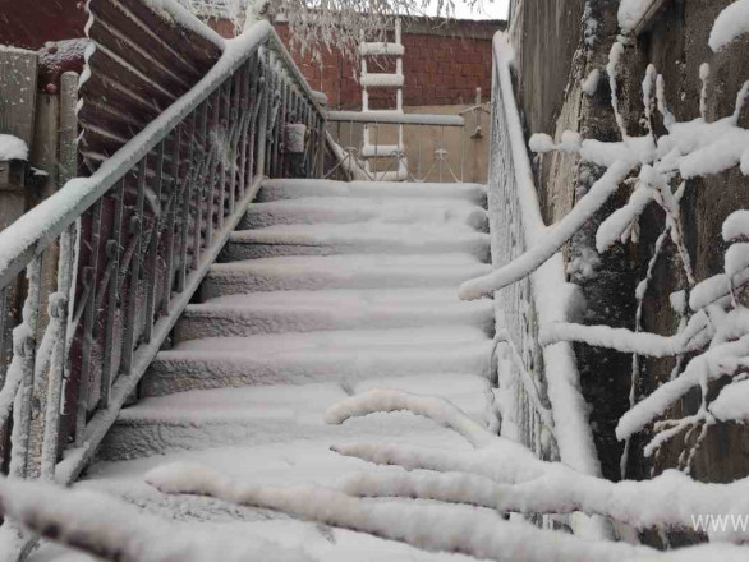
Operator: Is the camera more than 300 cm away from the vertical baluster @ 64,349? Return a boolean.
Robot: false
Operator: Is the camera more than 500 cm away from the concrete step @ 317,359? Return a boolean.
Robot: false
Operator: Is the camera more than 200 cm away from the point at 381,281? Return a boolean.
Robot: true
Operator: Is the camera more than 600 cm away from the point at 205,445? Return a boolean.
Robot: false
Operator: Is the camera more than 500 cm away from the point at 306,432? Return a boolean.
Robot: false
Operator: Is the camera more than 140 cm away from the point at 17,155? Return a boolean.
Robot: true
